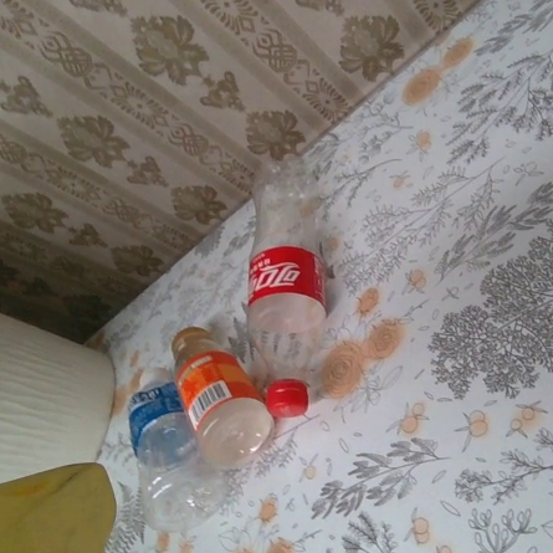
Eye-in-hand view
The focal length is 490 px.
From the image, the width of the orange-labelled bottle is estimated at 5.3 centimeters.
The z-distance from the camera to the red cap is 33.9 centimeters.
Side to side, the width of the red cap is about 3.0 centimeters.
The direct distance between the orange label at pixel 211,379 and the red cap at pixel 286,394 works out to 7.5 centimeters.
